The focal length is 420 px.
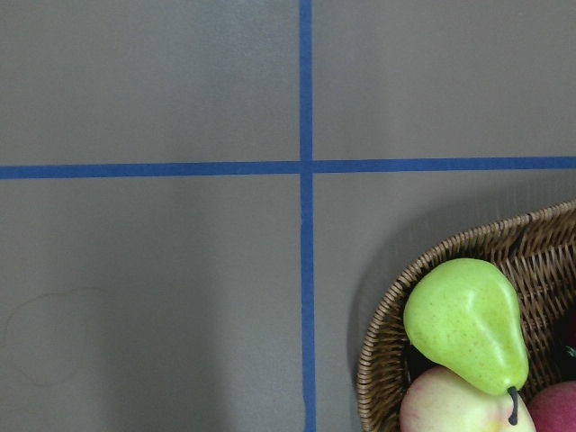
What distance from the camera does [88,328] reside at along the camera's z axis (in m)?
0.316

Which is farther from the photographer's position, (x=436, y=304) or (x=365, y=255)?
(x=365, y=255)

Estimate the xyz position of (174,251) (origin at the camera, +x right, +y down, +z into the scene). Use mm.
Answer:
(-88, 29, 320)

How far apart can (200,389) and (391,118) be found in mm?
259

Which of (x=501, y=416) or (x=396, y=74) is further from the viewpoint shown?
(x=396, y=74)

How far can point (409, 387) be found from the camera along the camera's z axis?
0.293 meters

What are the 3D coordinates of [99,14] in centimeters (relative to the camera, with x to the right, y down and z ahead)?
(-14.5, -15.4, 31.8)

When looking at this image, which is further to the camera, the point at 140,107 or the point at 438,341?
the point at 140,107

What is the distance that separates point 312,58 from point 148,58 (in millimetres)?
128

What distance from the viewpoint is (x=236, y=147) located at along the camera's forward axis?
1.060 ft

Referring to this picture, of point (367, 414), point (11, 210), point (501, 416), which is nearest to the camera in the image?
point (501, 416)

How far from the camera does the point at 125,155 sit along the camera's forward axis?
319mm

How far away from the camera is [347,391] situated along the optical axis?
326 millimetres

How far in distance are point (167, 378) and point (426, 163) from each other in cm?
26.3

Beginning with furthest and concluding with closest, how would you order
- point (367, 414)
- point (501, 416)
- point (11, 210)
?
point (11, 210), point (367, 414), point (501, 416)

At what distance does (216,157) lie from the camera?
0.322 metres

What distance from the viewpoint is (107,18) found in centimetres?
31.9

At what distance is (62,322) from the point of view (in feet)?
1.034

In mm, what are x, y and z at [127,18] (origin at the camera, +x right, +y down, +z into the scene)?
(-124, -151, 319)

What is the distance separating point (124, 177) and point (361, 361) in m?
0.222

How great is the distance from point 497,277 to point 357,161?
0.426ft

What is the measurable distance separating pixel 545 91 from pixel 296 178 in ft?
0.707

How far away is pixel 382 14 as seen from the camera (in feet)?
1.081
